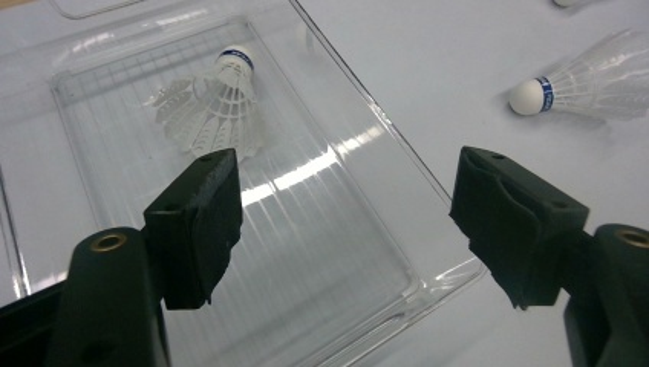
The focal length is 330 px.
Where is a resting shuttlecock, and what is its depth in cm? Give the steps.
Pixel: (208, 113)
Edges: (156, 113), (255, 100)
Size in pixels = sqrt((255 - 156)^2 + (113 - 100)^2) = 100 px
Physical size: about 6.9 cm
Depth = focal length * physical size / size in pixels = 330 * 6.9 / 100 = 22.8 cm
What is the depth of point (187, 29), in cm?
26.7
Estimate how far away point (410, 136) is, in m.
0.240
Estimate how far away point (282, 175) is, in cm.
21.9
